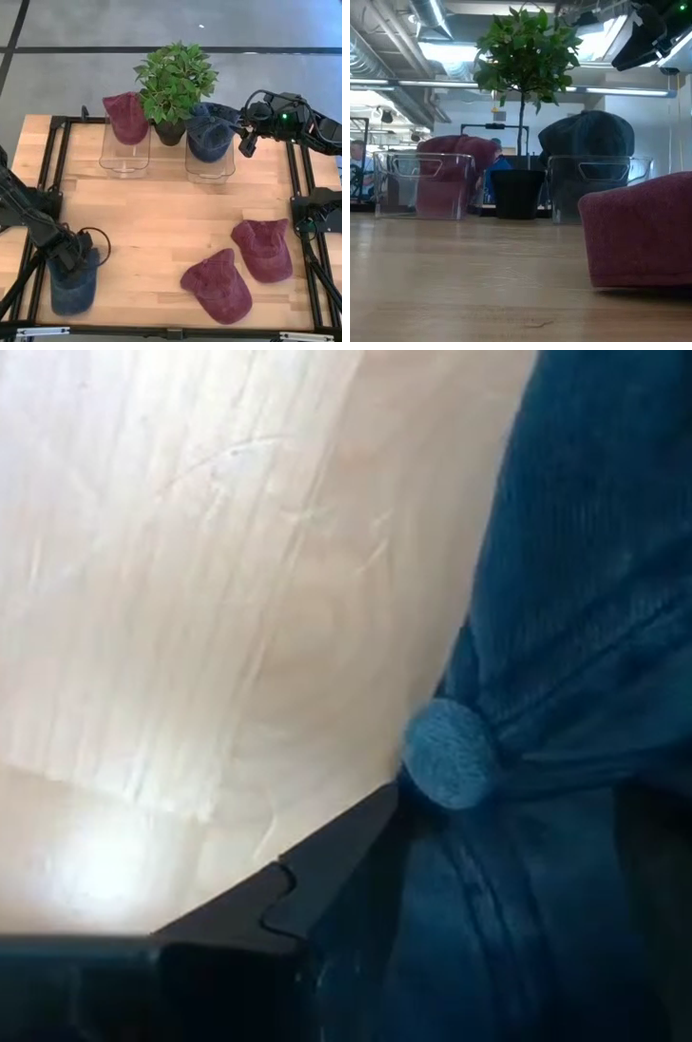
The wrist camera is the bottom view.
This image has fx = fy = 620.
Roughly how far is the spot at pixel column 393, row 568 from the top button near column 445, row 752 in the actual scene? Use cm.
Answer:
About 3 centimeters
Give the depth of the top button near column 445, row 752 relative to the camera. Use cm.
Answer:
About 10 centimeters
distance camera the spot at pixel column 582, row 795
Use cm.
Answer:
About 10 centimeters
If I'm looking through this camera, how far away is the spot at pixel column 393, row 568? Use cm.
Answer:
About 9 centimeters
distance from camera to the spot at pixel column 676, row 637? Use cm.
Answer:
About 8 centimeters
